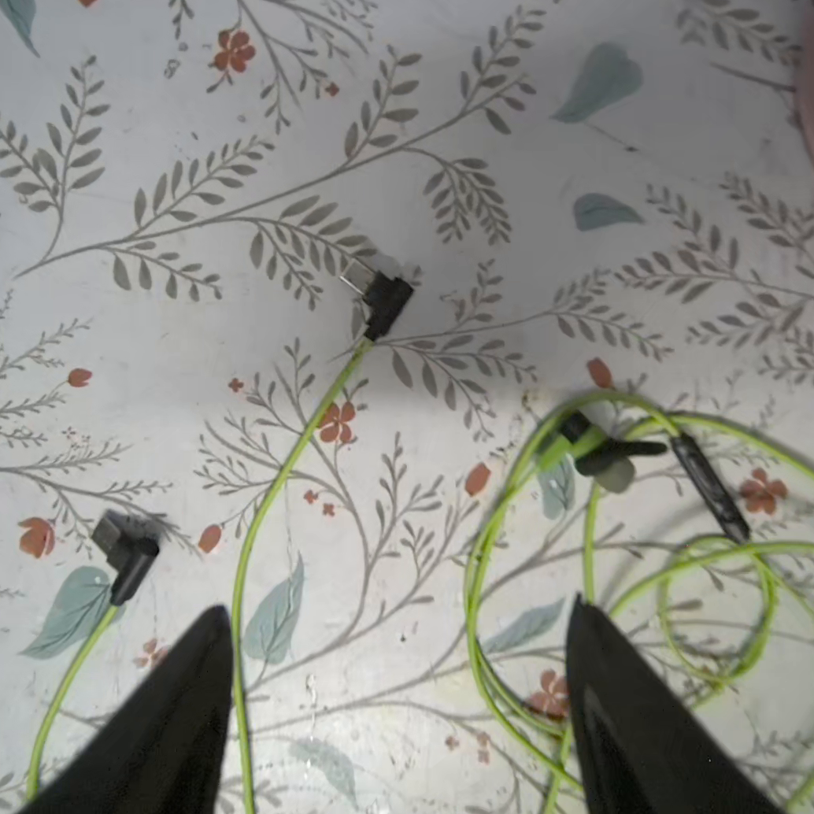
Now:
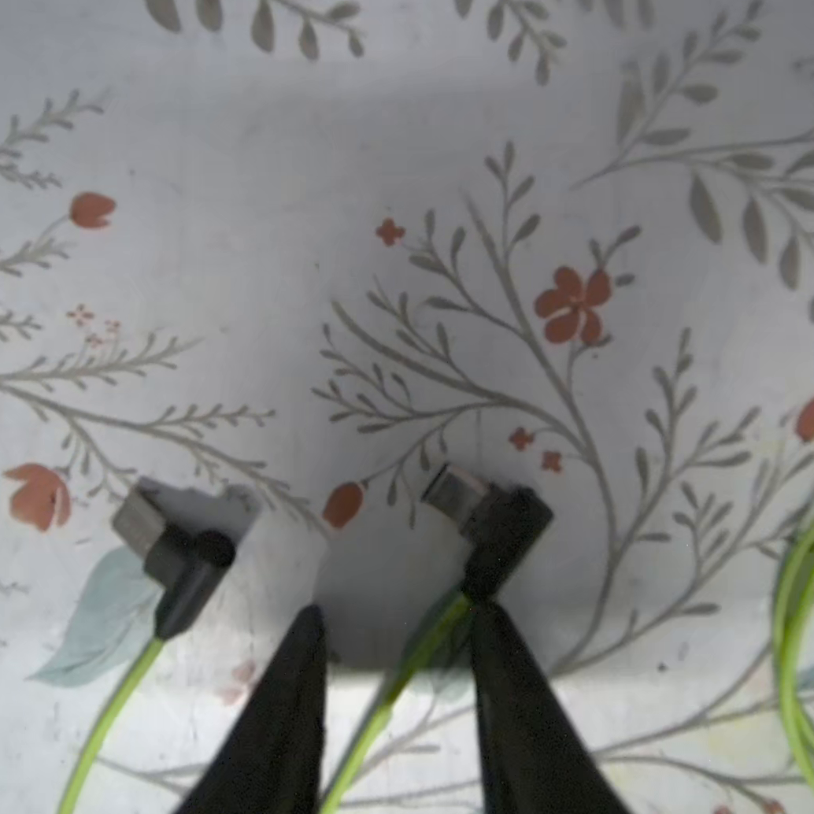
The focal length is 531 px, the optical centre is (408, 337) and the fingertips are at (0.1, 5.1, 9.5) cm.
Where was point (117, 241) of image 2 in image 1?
[91, 393]
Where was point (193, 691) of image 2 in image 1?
[118, 660]
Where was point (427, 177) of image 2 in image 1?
[254, 357]
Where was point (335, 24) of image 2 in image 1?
[207, 284]
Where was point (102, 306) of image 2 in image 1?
[81, 427]
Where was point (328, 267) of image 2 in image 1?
[203, 404]
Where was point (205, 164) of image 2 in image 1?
[139, 353]
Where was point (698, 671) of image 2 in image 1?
[425, 641]
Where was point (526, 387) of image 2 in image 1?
[312, 467]
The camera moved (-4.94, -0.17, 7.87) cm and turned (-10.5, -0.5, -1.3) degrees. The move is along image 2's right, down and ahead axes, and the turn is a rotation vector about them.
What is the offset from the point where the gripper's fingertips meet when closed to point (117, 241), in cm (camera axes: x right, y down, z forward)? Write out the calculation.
Match in image 1: (91, 393)
Lens distortion: small, but non-square pixels can throw off triangulation
Estimated depth ≈ 8.5 cm
Right of the camera = (x - centre x) * depth / focal length = (117 - 408) * 8.5 / 531 = -4.7 cm
Down from the camera = (y - centre y) * depth / focal length = (241 - 337) * 8.5 / 531 = -1.5 cm
Offset = (right, down, depth) - fingertips = (-4.7, -1.5, 8.5) - (0.1, 5.1, 9.5) = (-4.8, -6.6, -1.0) cm
If I closed now, would that point be between the fingertips? no
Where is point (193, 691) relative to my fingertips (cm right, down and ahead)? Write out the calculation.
Match in image 1: (118, 660)
Lens distortion: small
Without the rotation = (118, 660) rotated by (10.5, 0.5, 1.3) degrees = (143, 532)
Parallax in y = 532 - 691 = -159 px
Pixels from centre = 532 - 337 = 195 px
Depth = (focal length * move down - pixels from centre * move ahead) / parallax = (531 * (-0.17) - 195 * 7.87) / (-159) = (-90.27 - 1534.65) / (-159) = -1624.92 / (-159) = 10.2 cm
Right of the camera ≈ -4.1 cm
Down from the camera ≈ 6.4 cm
Offset = (right, down, depth) - fingertips = (-4.1, 6.4, 10.2) - (0.1, 5.1, 9.5) = (-4.2, 1.3, 0.7) cm
If I closed now, would that point be between the fingertips? maybe
